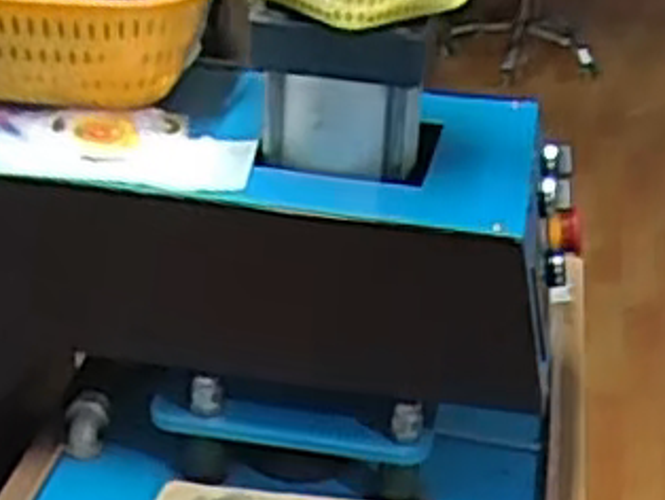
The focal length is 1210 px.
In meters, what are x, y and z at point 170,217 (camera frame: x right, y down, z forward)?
(-0.101, -0.020, 0.768)

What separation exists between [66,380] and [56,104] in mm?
194

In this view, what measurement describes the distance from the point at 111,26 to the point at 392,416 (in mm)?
318

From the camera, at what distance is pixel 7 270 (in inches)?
32.49

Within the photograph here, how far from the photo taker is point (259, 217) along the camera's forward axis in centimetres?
74.9

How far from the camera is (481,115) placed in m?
0.928

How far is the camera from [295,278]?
2.632ft

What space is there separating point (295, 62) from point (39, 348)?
0.906 feet

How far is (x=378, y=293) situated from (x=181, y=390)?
0.513 ft

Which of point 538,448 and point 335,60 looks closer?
point 335,60

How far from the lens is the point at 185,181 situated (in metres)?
0.778

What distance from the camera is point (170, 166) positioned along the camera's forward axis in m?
0.801

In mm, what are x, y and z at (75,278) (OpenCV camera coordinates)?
(-172, 20, 823)

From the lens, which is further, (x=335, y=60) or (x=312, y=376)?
(x=312, y=376)

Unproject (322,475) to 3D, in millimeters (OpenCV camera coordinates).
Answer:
(-7, 163, 865)

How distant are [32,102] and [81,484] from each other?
0.267 metres

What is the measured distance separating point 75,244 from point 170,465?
0.181 metres

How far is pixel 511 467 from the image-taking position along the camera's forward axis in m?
0.898

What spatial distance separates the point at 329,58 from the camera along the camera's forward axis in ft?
2.512

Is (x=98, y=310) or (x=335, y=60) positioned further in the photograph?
(x=98, y=310)

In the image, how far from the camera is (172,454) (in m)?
0.868
